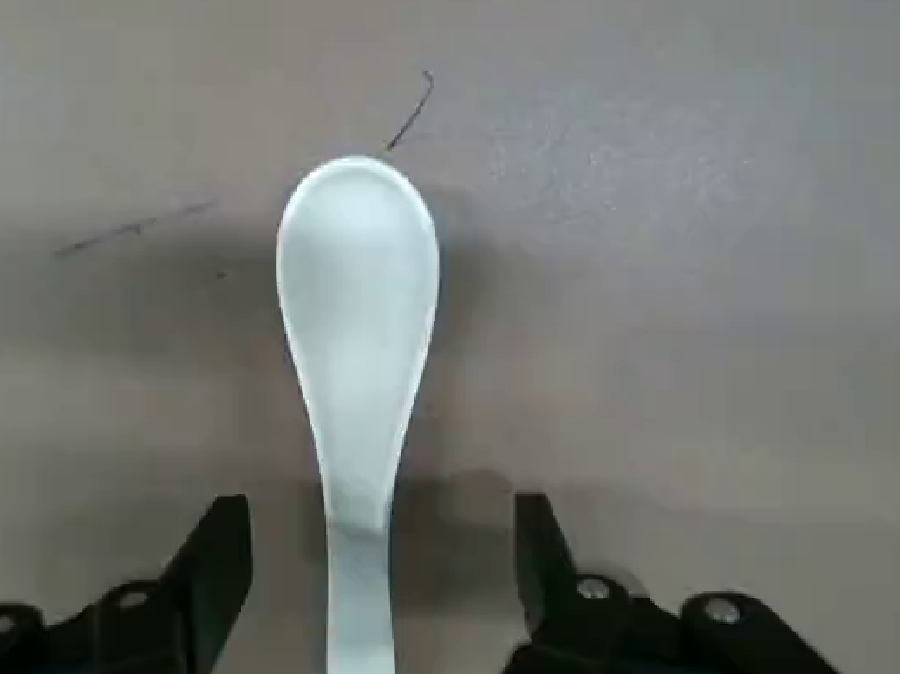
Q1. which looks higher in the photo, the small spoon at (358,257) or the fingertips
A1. The small spoon at (358,257)

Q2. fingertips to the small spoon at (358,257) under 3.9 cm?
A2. No

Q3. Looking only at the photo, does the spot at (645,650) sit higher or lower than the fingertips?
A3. Lower

